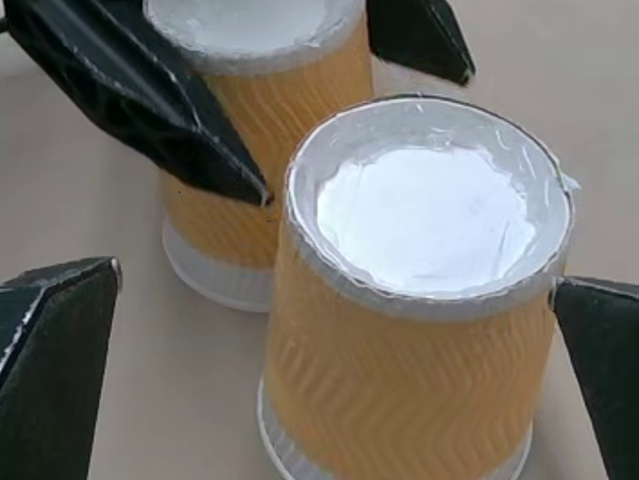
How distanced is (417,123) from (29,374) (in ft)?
0.350

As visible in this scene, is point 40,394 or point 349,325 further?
point 349,325

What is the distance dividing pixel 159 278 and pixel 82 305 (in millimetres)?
148

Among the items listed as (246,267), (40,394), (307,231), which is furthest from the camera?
(246,267)

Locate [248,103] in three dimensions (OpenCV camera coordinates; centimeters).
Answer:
(-1.7, -3.2, 16.5)

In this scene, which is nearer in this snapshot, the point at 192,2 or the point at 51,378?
the point at 51,378

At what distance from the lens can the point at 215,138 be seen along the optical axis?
153 mm

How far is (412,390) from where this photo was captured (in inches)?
5.58

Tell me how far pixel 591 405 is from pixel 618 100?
0.227 metres

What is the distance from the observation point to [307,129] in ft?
0.570

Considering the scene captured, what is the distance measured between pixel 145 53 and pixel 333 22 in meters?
0.046

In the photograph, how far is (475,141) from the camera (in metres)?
0.152

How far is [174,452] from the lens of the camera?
7.45 inches

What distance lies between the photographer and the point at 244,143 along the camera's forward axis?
0.160 meters

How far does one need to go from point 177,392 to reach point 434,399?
0.087 metres

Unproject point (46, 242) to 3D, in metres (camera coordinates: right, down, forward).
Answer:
(-0.094, 0.001, 0.239)

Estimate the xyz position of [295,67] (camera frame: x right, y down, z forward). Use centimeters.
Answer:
(-0.6, -4.0, 16.4)

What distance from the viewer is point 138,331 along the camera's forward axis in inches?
8.48

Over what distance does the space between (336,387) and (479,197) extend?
0.161 feet

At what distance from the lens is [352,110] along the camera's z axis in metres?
0.152

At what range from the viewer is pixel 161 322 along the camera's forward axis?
21.8 cm

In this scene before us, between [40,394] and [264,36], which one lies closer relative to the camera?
[40,394]

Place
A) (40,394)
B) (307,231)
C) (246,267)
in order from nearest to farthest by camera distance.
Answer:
1. (40,394)
2. (307,231)
3. (246,267)
